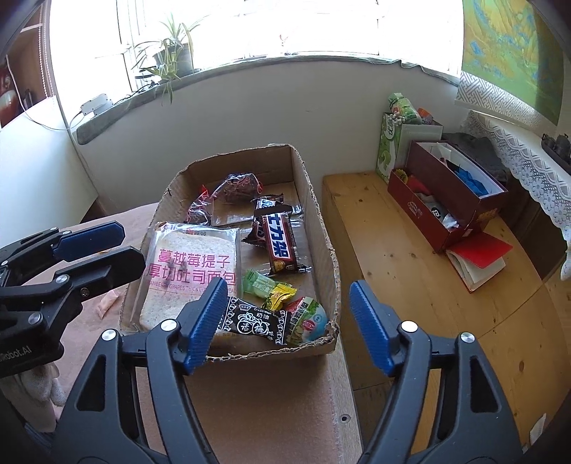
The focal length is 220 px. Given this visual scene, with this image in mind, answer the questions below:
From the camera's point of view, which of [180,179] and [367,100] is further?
[367,100]

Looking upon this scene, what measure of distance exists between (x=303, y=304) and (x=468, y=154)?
783mm

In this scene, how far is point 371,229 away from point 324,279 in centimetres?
47.0

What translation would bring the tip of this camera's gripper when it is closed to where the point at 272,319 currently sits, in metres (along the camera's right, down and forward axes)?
(-0.012, 0.034, 0.024)

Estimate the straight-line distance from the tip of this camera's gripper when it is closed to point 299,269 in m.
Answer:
0.08

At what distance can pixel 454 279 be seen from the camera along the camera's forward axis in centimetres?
43.7

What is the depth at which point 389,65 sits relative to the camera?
1.680ft

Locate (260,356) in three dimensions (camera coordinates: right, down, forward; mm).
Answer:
(-15, 75, 108)

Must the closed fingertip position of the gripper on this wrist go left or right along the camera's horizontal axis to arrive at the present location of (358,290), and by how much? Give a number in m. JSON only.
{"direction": "right", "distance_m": 0.035}

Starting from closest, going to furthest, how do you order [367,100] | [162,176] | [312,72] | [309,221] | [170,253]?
[170,253]
[309,221]
[312,72]
[367,100]
[162,176]

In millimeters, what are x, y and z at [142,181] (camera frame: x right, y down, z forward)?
(-552, -165, 700)

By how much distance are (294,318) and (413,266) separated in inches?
18.06

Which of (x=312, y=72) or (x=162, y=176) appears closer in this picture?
(x=312, y=72)

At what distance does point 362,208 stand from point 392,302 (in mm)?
316

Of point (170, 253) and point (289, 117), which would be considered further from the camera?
point (289, 117)

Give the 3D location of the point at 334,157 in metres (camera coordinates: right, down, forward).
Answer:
(0.171, -0.241, 0.751)

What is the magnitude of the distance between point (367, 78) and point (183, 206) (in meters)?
0.65

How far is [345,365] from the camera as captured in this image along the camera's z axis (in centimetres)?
15.7

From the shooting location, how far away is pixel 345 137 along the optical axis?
2.300 ft

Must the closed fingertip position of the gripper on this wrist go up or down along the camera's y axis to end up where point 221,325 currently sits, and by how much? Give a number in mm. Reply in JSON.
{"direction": "down", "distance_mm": 36}

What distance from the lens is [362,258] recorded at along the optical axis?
53.0 centimetres

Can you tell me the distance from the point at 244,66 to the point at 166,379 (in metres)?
0.68

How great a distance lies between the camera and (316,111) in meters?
0.63

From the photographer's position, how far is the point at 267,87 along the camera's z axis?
21.96 inches

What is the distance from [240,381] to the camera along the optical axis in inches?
5.77

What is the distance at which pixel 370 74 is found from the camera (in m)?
0.54

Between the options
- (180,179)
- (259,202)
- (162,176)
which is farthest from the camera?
(162,176)
